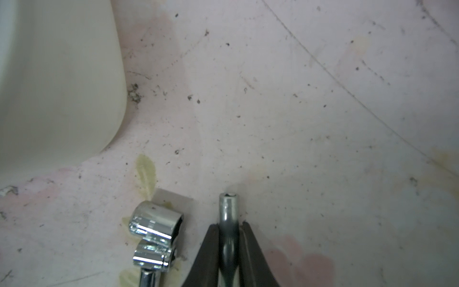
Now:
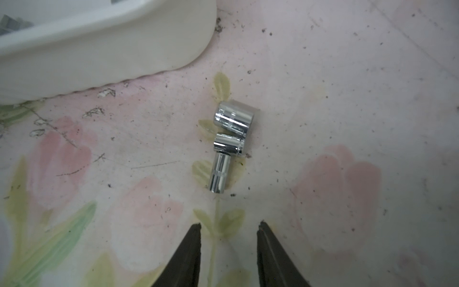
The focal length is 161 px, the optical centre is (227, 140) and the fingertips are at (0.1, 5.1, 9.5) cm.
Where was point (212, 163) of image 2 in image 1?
[139, 276]
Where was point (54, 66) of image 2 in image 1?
out of view
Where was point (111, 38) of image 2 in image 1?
out of view
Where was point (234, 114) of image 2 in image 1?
[154, 221]
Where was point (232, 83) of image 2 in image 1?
[158, 168]
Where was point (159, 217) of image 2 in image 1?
out of view
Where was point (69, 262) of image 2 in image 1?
out of view
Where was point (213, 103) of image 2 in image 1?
[137, 194]
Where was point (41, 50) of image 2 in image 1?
out of view
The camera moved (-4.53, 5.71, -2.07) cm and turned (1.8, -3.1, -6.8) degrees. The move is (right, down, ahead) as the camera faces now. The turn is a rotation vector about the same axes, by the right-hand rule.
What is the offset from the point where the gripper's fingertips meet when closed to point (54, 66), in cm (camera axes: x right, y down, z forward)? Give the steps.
Same point in image 1: out of view, so can't triangulate
Estimated depth ≈ 9.4 cm
Right of the camera ≈ -10.1 cm
Down from the camera ≈ -4.1 cm
Offset = (right, down, depth) - fingertips = (-10.1, -4.1, 9.4) - (0.1, 5.1, 9.5) = (-10.2, -9.2, -0.1) cm
Would closing now pinch that exact spot? no
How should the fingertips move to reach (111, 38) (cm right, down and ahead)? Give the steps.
Same point in image 1: out of view, so can't triangulate
Estimated depth ≈ 8.1 cm
Right of the camera ≈ -5.8 cm
Down from the camera ≈ -4.8 cm
Offset = (right, down, depth) - fingertips = (-5.8, -4.8, 8.1) - (0.1, 5.1, 9.5) = (-5.9, -9.9, -1.4) cm
Would closing now pinch that exact spot? no
